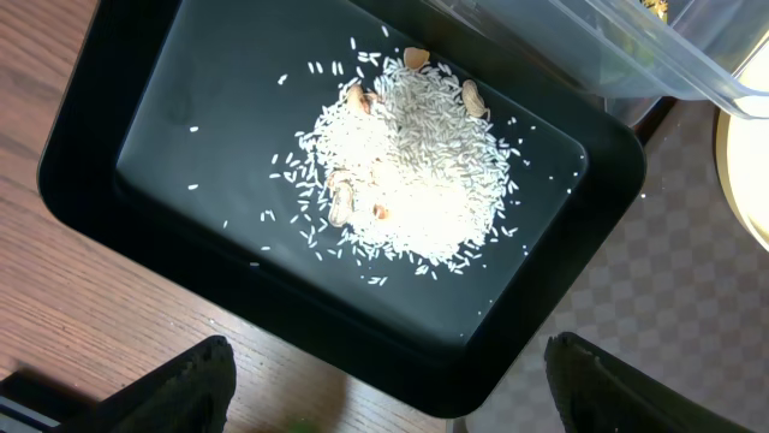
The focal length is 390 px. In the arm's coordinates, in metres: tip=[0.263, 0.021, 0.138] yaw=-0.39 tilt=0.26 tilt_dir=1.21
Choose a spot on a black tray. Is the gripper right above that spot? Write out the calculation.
Black tray: pixel (155, 156)
Spot straight below the gripper: (388, 225)
Gap right in the image ≈ -0.141 m
Gap up in the image ≈ 0.040 m
Image right, in the arm's axes = (cos(yaw), sin(yaw)) = (cos(-0.39), sin(-0.39)) = (0.925, -0.380)
Image up, in the arm's axes = (-sin(yaw), cos(yaw)) = (0.380, 0.925)
Move = gap right · image right + gap up · image up = -0.141 · (0.925, -0.380) + 0.040 · (0.380, 0.925) = (-0.115, 0.091) m
New position = tip + move = (0.263, 0.021) + (-0.115, 0.091) = (0.148, 0.112) m
Length of the move = √((-0.115)² + 0.091²) = 0.147 m
Lined up (within 0.02 m)? 0.147 ≥ 0.02, so no
